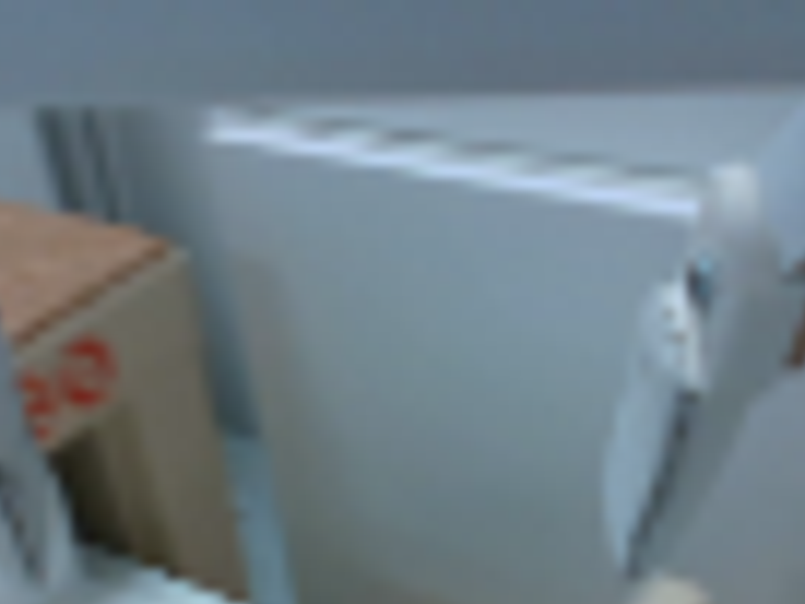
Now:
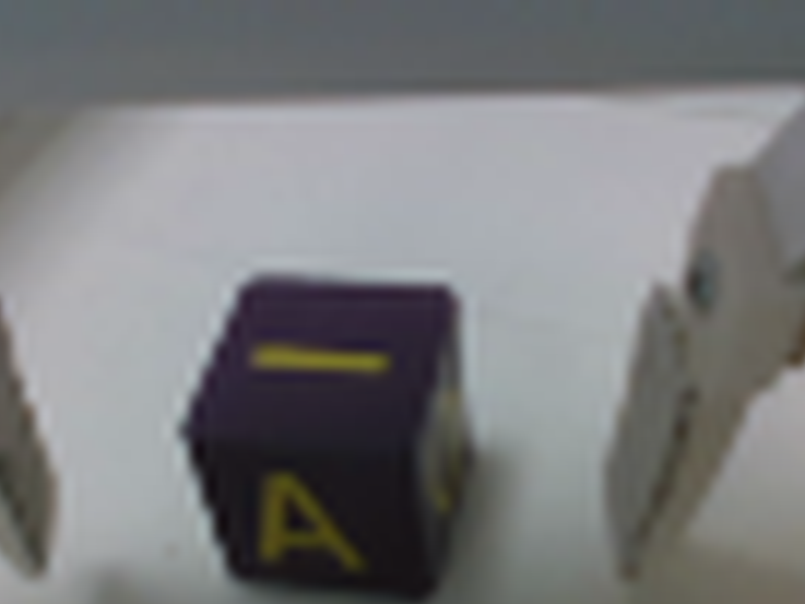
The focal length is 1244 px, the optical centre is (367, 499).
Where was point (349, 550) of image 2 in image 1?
out of view
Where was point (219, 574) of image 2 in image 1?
out of view
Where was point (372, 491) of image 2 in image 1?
out of view
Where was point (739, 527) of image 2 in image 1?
out of view
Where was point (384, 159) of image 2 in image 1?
out of view
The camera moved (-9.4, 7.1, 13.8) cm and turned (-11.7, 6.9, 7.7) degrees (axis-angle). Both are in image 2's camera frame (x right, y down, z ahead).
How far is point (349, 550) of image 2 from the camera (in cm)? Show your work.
In image 1: out of view, so can't triangulate
Depth ≈ 18.6 cm
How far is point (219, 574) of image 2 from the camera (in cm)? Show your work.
In image 1: out of view, so can't triangulate
Depth ≈ 20.0 cm
